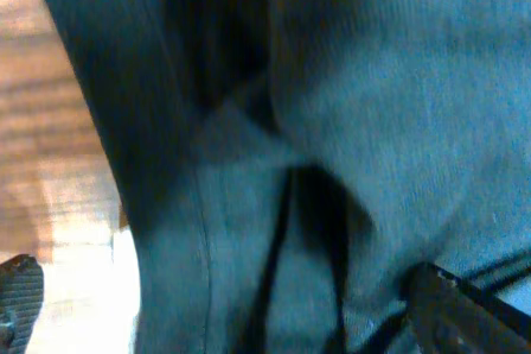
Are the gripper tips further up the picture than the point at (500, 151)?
no
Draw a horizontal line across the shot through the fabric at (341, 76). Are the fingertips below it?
yes
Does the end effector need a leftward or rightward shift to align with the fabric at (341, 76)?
right
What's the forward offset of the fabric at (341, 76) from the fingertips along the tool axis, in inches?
0.4 in
